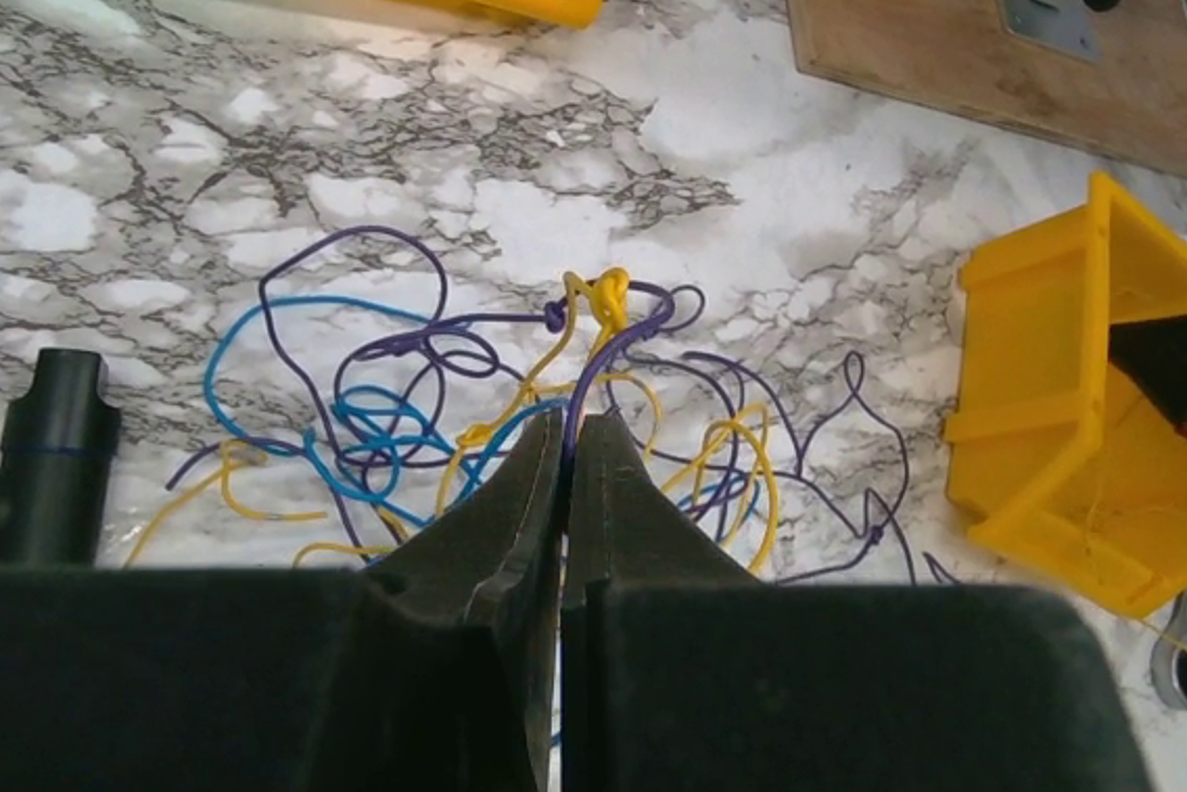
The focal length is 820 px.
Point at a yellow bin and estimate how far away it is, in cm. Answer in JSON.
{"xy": [1150, 527], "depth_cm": 39.5}
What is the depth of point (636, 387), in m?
0.32
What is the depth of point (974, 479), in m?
0.37
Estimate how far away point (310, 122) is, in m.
0.28
